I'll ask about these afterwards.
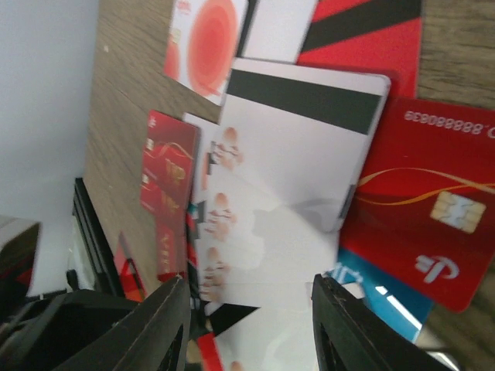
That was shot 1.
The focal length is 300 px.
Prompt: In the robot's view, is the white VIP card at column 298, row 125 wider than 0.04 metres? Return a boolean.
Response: true

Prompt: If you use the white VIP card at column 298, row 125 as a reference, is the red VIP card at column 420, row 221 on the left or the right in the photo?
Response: right

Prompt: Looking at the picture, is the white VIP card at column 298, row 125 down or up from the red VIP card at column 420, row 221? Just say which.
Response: up

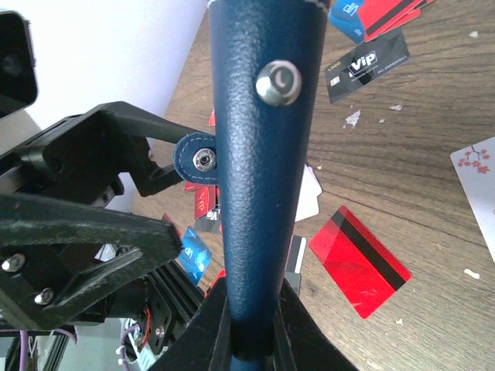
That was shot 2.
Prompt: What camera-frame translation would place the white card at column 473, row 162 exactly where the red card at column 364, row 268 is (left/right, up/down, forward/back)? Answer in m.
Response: left 0.064 metres; down 0.086 metres; forward 0.038 metres

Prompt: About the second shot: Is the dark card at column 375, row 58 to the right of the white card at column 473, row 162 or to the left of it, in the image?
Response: left

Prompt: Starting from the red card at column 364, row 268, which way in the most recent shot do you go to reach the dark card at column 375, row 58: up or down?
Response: up

